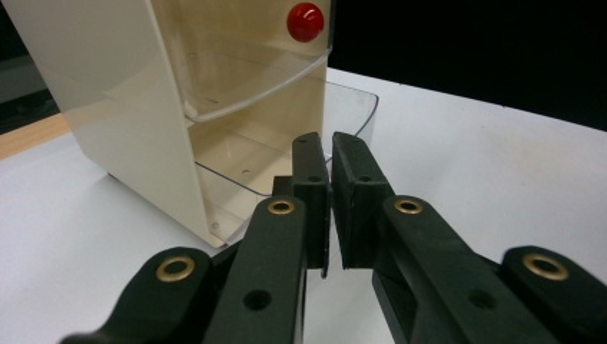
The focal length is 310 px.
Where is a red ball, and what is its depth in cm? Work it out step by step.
Location: (307, 17)
Opposite edges: (287, 22), (322, 22)
Span in the image = 322 − 287 = 35 px
True span ≈ 1.6 cm
Distance from the camera = focal length × true span ÷ span in the image = 310 × 1.6 ÷ 35 = 14.2 cm
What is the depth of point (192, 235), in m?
0.217
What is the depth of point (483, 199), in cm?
24.8
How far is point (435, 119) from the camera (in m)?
0.349
